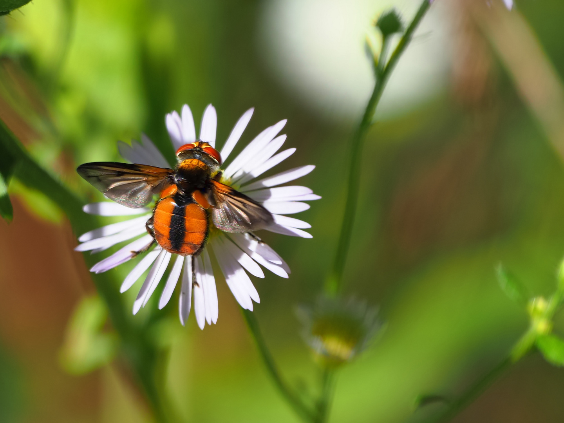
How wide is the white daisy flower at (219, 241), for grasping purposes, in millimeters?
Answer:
18 millimeters.
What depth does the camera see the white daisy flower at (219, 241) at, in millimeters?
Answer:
64 millimeters.
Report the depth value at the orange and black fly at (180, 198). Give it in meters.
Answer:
0.059 meters.
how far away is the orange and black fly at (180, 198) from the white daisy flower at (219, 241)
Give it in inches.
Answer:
0.3 inches.
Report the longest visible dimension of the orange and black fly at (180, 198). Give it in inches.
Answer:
0.6 inches.
